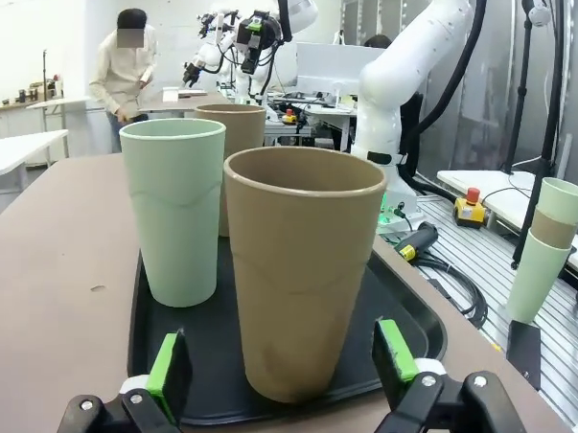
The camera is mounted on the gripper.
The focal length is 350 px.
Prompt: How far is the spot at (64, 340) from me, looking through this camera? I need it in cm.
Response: about 24.1 centimeters

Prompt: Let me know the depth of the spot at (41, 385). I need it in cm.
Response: about 19.3 centimeters

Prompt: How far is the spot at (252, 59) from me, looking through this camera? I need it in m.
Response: about 0.698 meters

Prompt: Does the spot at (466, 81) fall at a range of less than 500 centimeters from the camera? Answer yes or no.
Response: yes

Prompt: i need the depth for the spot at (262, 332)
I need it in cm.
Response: about 18.6 centimeters

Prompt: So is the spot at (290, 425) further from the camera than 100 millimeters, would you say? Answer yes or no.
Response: yes

